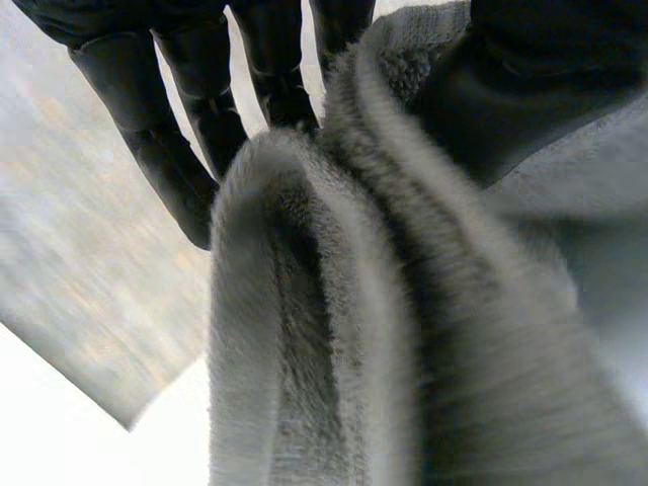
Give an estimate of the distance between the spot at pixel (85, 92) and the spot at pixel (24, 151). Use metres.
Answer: 0.123 metres
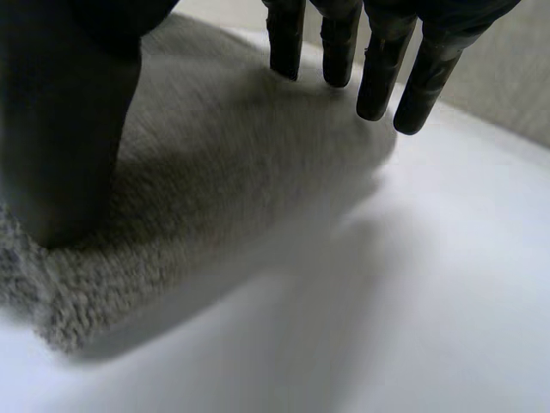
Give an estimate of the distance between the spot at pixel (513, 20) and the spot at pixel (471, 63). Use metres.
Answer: 0.078 metres
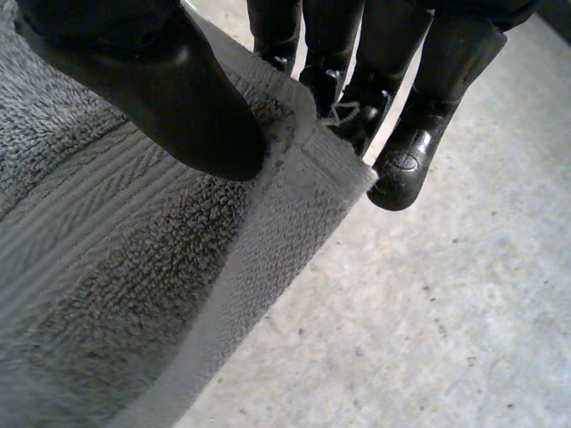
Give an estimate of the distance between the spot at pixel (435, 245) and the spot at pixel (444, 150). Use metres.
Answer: 0.223 metres
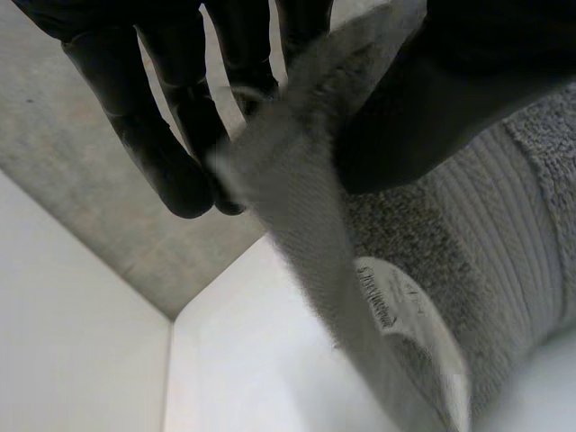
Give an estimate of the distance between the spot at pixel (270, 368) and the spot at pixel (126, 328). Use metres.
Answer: 0.306 metres
